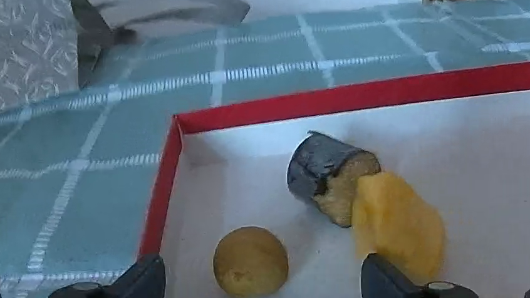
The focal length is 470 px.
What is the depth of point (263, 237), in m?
0.179
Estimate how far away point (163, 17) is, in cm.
51.1
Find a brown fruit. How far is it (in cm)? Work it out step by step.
Location: (250, 263)
Opposite edges: (213, 270), (287, 255)
Size in pixels = √((287 − 213)² + (270 − 255)²) = 76 px
Physical size ≈ 2.9 cm
Distance = focal length × physical size ÷ size in pixels = 470 × 2.9 ÷ 76 = 17.9 cm
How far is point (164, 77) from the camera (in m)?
0.406
